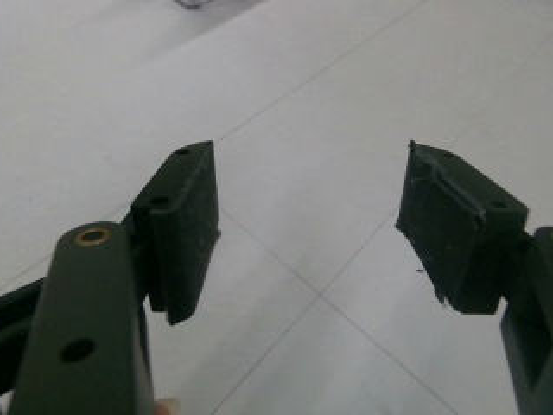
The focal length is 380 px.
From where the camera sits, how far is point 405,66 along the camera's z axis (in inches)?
9.63

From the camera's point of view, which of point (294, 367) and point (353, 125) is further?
point (353, 125)

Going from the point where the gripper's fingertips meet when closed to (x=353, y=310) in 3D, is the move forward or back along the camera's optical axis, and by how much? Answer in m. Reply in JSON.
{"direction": "forward", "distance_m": 0.045}

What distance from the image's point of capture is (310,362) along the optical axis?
0.141m

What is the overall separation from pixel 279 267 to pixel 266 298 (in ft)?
0.048

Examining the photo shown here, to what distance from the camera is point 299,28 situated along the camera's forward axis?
0.857 ft

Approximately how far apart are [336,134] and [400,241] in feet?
0.230

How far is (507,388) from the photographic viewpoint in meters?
0.140

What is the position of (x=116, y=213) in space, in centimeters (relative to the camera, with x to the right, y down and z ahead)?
(-7.2, 0.3, 17.2)

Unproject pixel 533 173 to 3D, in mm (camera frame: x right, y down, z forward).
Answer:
(140, -18, 200)

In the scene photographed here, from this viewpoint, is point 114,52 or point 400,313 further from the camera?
point 114,52

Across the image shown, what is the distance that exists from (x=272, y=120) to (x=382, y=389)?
14.3cm

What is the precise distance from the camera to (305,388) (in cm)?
13.6

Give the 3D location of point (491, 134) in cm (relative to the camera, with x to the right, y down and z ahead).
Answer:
(12.6, -4.3, 21.5)

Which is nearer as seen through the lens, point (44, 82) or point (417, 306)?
point (417, 306)

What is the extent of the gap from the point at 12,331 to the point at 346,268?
0.123m

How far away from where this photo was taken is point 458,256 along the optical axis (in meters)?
0.084

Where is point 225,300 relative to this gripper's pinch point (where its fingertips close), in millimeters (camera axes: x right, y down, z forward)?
(-28, 42, 45)

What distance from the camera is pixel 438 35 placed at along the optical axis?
0.268 metres

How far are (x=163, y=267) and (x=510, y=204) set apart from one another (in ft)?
0.247

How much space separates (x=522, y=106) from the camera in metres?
0.231

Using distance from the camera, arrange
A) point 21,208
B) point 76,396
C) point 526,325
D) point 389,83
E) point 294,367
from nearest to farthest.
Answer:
point 76,396 → point 526,325 → point 294,367 → point 21,208 → point 389,83

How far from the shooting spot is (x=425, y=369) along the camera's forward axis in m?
0.142

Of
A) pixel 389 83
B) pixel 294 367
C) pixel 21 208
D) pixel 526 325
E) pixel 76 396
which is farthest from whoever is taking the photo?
pixel 389 83

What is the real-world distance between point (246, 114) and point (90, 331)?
0.170 m

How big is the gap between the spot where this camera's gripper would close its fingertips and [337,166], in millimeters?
92

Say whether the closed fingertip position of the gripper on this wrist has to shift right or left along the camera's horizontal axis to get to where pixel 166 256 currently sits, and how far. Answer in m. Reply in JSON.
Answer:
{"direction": "left", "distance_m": 0.031}
